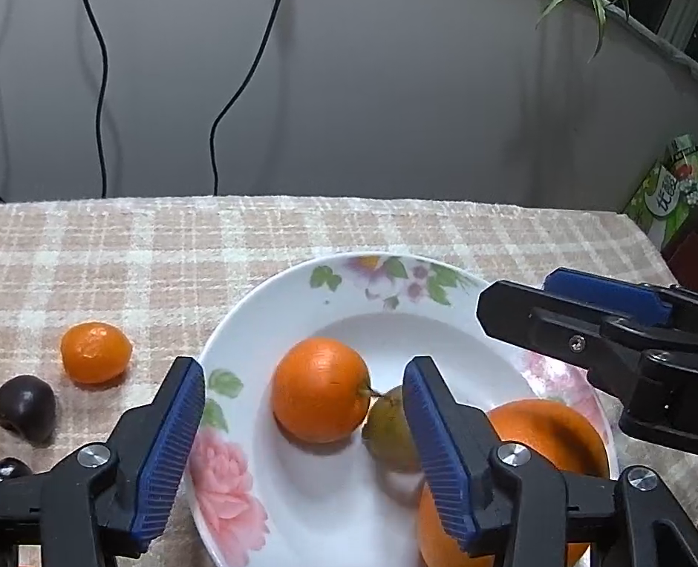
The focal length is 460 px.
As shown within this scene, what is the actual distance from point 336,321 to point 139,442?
119 mm

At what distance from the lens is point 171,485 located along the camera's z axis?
0.275 ft

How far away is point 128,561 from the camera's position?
0.121m

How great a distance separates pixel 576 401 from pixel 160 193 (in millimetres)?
418

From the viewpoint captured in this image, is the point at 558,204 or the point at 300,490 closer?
the point at 300,490

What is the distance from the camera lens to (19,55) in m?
0.275

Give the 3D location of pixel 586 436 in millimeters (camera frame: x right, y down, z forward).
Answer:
(78, 51, 130)

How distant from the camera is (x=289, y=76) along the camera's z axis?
1.279 ft

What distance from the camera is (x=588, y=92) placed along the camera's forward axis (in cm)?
51.9

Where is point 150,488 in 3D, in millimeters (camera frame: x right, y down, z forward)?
(-35, 39, 73)

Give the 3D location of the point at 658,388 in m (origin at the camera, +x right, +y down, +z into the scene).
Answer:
(0.072, 0.025, 0.087)

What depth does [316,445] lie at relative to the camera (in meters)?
0.168

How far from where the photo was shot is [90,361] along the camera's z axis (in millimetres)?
149

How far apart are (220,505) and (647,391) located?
0.389 feet

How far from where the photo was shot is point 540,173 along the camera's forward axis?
2.007 feet

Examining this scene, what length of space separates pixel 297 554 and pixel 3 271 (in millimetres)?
181

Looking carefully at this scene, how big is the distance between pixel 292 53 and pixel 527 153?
14.08 inches

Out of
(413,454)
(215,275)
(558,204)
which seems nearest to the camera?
(413,454)

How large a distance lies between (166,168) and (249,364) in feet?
1.078

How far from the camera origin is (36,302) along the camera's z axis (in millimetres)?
171

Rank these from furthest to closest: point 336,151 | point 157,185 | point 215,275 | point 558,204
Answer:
point 558,204 > point 336,151 > point 157,185 > point 215,275

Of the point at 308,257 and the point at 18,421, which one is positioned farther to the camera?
the point at 308,257

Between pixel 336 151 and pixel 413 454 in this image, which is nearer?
pixel 413 454
